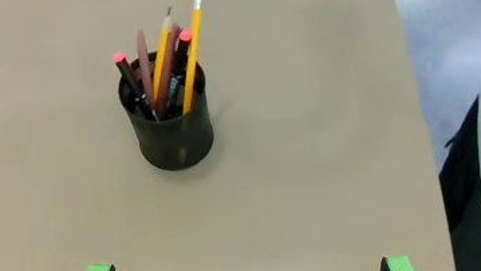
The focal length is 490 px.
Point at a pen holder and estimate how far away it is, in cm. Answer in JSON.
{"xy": [174, 142], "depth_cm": 46.4}
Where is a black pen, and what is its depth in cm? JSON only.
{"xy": [121, 61], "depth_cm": 43.7}
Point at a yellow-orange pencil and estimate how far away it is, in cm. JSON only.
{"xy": [192, 55], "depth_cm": 44.8}
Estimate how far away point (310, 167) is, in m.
0.508
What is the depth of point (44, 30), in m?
0.617
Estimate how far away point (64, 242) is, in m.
0.469
